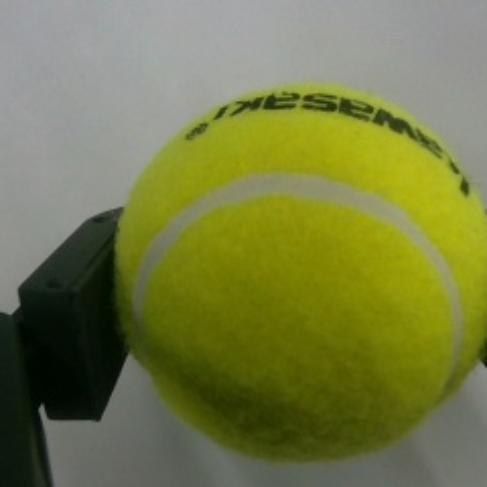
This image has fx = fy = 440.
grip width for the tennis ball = 6.2 cm
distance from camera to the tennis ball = 6.3 cm
